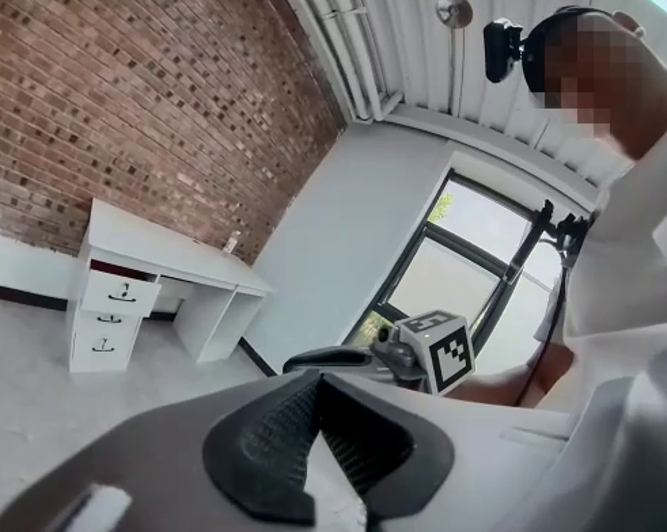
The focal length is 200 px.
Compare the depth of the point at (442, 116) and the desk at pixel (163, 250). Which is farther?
point at (442, 116)
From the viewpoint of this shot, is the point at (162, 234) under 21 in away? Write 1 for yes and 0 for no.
0
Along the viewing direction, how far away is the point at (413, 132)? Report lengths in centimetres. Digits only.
186.5
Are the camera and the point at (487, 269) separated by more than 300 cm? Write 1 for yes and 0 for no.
0
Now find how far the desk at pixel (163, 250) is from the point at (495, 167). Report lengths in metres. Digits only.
2.586
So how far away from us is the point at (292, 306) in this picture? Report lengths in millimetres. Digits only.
1825
